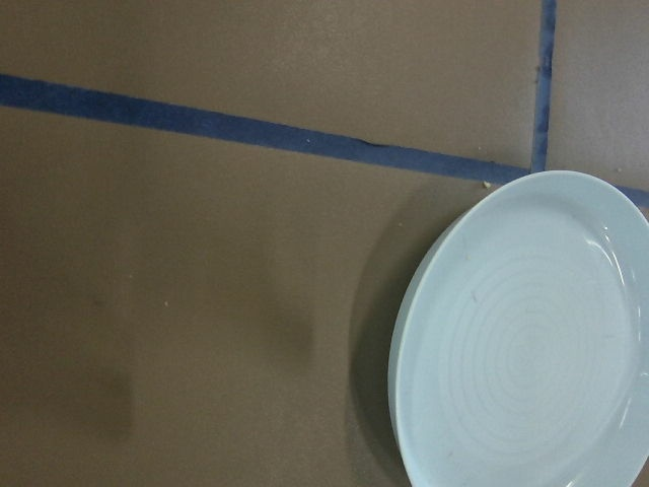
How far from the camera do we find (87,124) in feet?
0.52

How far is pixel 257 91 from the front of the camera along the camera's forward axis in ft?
0.59

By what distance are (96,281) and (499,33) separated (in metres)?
0.21

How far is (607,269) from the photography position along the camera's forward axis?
261mm

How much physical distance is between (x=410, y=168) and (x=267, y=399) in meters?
0.12

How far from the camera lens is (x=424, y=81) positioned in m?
0.21

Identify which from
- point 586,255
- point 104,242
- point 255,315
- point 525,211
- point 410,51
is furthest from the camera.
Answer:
point 586,255

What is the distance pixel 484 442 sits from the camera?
9.12 inches

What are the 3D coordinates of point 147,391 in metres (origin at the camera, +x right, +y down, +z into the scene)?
(-0.063, 0.052, 0.169)

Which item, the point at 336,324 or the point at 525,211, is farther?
the point at 525,211

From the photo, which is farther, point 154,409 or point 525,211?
point 525,211

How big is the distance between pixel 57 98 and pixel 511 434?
0.811 feet

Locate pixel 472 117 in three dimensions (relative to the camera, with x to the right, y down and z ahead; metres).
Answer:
(0.069, -0.061, 0.222)

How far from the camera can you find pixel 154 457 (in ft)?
0.56

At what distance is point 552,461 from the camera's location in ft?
0.82

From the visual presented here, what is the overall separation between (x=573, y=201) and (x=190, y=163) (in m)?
0.19

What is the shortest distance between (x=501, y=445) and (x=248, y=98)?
8.01 inches

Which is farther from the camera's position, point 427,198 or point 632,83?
point 632,83

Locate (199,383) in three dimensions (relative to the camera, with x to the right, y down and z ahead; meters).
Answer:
(-0.047, 0.051, 0.176)

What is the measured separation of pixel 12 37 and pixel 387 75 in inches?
5.41

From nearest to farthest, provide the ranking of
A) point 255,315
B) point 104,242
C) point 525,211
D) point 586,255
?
point 104,242 → point 255,315 → point 525,211 → point 586,255

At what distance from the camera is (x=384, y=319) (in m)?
0.21

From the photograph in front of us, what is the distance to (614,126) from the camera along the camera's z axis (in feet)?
0.86
